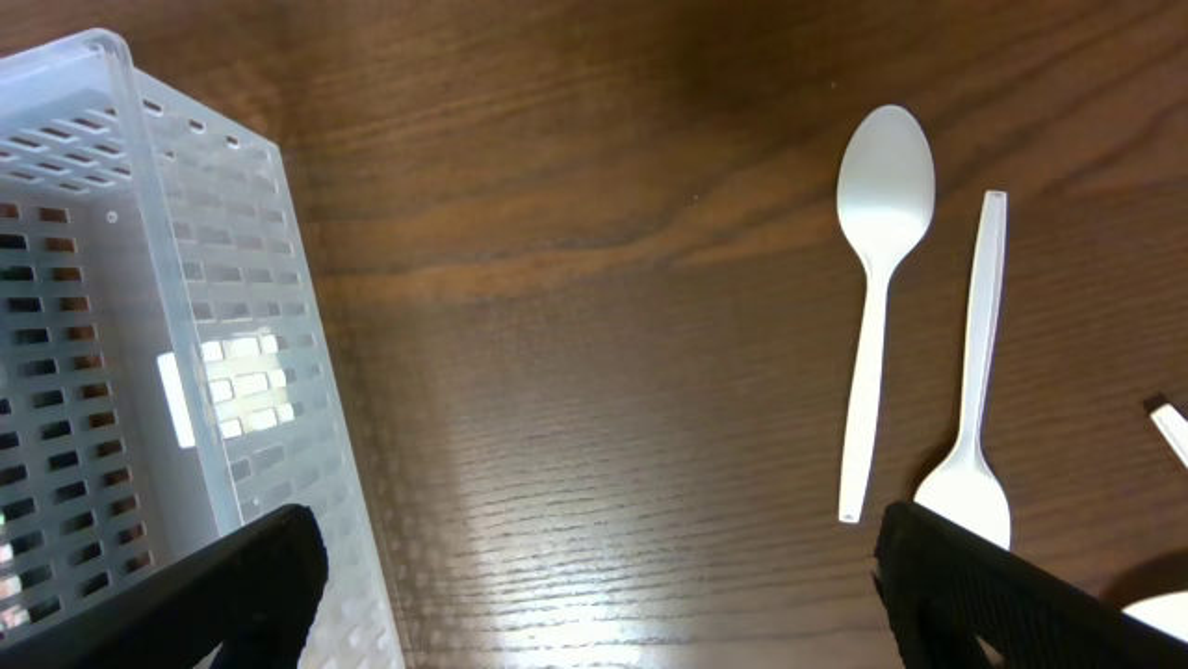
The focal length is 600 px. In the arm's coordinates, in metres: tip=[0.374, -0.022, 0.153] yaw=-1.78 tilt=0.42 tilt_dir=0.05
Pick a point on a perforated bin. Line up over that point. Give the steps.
Perforated bin: pixel (175, 430)
Where the gripper would land: (633, 405)
Error right in the image ≈ -0.215 m
Error up in the image ≈ -0.017 m
Image right, in the arm's axes = (cos(yaw), sin(yaw)) = (cos(-1.78), sin(-1.78)) = (-0.208, -0.978)
Image up, in the arm's axes = (-sin(yaw), cos(yaw)) = (0.978, -0.208)
Move = error right × image right + error up × image up = -0.215 × (-0.208, -0.978) + (-0.017) × (0.978, -0.208) = (0.028, 0.214) m
New position = tip + move = (0.374, -0.022) + (0.028, 0.214) = (0.402, 0.192) m
Length of the move = √(0.028² + 0.214²) = 0.216 m
Lined up already (within 0.02 m)? 0.216 ≥ 0.02, so no
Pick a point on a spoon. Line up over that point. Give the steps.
Spoon: pixel (884, 179)
Where the gripper would land: (633, 405)
Error right in the image ≈ 0.099 m
Error up in the image ≈ 0.094 m
Image right, in the arm's axes = (cos(yaw), sin(yaw)) = (cos(-1.78), sin(-1.78)) = (-0.208, -0.978)
Image up, in the arm's axes = (-sin(yaw), cos(yaw)) = (0.978, -0.208)
Move = error right × image right + error up × image up = 0.099 × (-0.208, -0.978) + 0.094 × (0.978, -0.208) = (0.071, -0.116) m
New position = tip + move = (0.374, -0.022) + (0.071, -0.116) = (0.445, -0.138) m
Length of the move = √(0.071² + (-0.116)²) = 0.136 m
Lined up already (within 0.02 m)? 0.136 ≥ 0.02, so no
